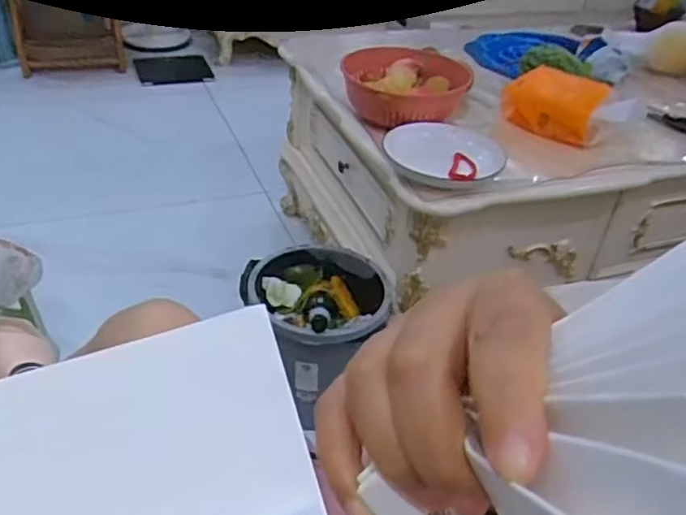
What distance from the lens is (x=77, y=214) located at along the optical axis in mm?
2116

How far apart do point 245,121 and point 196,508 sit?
7.095 ft

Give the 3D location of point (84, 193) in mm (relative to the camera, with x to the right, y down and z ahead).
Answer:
(-901, -223, 2232)

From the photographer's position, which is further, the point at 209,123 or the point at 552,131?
the point at 209,123

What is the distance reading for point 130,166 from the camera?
2362 millimetres

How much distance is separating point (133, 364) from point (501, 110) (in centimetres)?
109.9

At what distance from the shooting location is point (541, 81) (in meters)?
1.336

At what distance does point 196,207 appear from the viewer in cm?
212.9

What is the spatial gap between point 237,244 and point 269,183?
29.3 centimetres

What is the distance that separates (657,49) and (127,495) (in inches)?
73.69

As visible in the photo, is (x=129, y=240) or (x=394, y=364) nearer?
(x=394, y=364)

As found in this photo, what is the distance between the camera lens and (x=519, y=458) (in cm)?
15.5

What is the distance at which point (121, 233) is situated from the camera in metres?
2.049

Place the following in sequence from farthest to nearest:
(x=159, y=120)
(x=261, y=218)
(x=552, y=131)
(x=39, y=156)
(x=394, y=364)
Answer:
(x=159, y=120)
(x=39, y=156)
(x=261, y=218)
(x=552, y=131)
(x=394, y=364)

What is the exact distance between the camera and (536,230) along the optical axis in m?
1.225

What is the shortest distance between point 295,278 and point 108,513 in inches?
32.97

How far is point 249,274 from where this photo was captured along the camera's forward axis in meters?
1.231

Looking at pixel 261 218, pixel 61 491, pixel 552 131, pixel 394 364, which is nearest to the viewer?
pixel 394 364

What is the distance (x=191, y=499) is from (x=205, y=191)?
1.780 meters

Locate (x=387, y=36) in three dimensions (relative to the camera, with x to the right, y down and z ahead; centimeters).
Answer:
(16.2, -80.4, 235.2)

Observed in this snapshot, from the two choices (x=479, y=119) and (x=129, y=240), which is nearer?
(x=479, y=119)

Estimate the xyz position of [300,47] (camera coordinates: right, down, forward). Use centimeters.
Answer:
(-13.3, -66.3, 203.6)

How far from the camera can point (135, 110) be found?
2681mm
